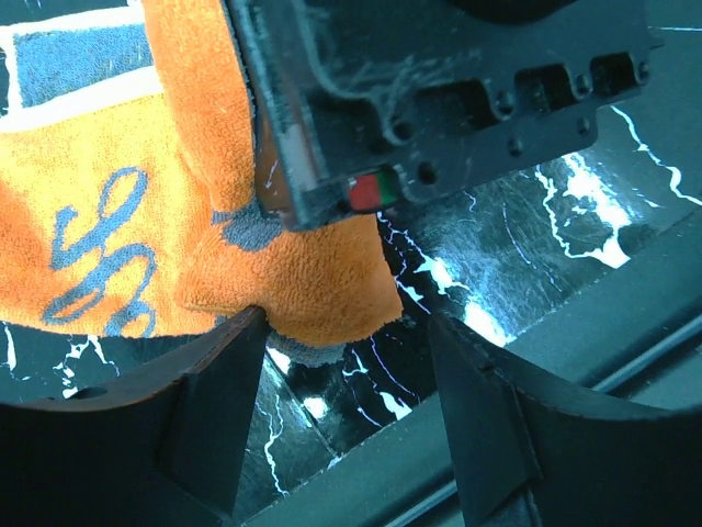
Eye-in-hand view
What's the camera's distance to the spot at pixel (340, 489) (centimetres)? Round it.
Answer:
approx. 18 centimetres
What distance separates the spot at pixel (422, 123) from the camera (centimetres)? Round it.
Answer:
approx. 6 centimetres
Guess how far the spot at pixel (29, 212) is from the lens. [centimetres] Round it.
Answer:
approx. 18 centimetres
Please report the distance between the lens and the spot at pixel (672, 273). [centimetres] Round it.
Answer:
approx. 17 centimetres
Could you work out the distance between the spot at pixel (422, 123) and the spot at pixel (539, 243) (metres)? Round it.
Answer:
approx. 0.13 metres
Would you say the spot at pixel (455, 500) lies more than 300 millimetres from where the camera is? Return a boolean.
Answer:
false
